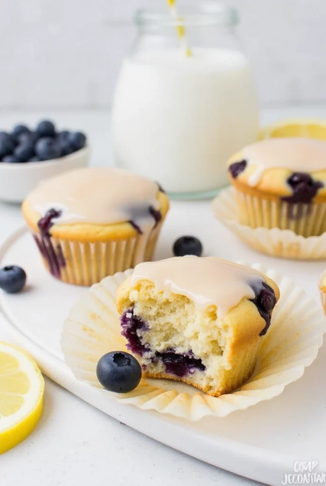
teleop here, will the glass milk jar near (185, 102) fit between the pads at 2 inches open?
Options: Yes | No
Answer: No
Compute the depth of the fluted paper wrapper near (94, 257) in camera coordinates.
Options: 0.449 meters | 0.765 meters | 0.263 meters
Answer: 0.449 meters
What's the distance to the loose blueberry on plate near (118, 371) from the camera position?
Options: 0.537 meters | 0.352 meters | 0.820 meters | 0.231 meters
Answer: 0.352 meters
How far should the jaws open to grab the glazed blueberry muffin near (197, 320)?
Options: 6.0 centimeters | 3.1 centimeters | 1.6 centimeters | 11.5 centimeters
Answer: 6.0 centimeters
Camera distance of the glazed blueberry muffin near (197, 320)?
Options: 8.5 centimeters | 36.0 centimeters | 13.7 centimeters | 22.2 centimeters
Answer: 36.0 centimeters
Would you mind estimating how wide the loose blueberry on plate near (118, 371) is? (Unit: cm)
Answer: 1.8 centimeters
